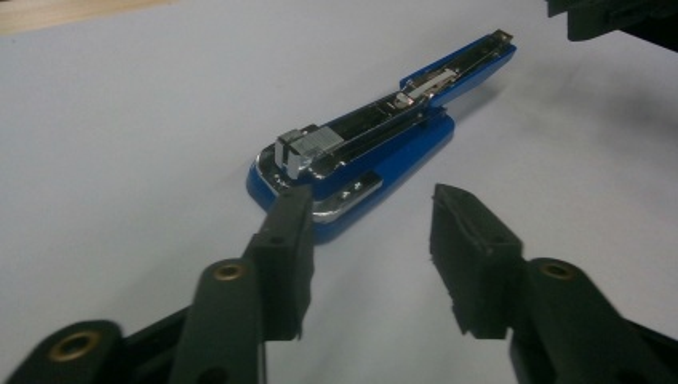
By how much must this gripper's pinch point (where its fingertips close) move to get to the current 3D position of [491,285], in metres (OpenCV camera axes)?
(0.023, 0.012, -0.040)

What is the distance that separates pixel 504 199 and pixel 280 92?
0.16 metres

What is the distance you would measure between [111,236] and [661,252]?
0.28 m

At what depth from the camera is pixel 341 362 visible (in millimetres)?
133

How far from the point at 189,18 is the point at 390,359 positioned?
0.941 ft

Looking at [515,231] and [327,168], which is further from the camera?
[515,231]

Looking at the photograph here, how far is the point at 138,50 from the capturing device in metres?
0.24

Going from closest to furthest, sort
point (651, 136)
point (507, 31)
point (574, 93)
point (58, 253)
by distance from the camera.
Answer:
point (58, 253), point (651, 136), point (574, 93), point (507, 31)

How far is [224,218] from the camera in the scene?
0.17 m

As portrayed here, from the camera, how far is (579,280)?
0.213ft

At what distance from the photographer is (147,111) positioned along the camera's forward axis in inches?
8.05

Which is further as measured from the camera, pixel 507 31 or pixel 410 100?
pixel 507 31

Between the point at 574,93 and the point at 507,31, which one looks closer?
the point at 574,93

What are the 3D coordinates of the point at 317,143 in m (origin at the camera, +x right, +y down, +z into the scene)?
(-0.010, -0.022, 0.157)

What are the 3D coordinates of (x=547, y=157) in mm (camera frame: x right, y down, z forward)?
(141, -24, 234)

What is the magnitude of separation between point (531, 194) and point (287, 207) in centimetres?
17.6

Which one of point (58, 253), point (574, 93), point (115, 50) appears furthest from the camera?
point (574, 93)

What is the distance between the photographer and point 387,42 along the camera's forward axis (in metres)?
0.30

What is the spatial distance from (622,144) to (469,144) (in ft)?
0.42

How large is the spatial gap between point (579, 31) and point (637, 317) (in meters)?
0.18

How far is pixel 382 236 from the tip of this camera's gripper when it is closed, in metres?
0.06

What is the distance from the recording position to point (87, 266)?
0.14 m

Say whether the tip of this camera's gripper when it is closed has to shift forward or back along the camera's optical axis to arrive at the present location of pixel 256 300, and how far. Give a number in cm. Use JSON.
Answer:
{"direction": "back", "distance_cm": 5.1}

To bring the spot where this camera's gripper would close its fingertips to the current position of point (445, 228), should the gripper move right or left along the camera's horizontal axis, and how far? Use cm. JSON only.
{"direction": "right", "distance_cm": 1.8}

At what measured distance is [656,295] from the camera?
175mm

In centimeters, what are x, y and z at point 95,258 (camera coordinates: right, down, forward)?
(-10.2, 2.8, 14.4)

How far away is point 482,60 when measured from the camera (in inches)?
9.28
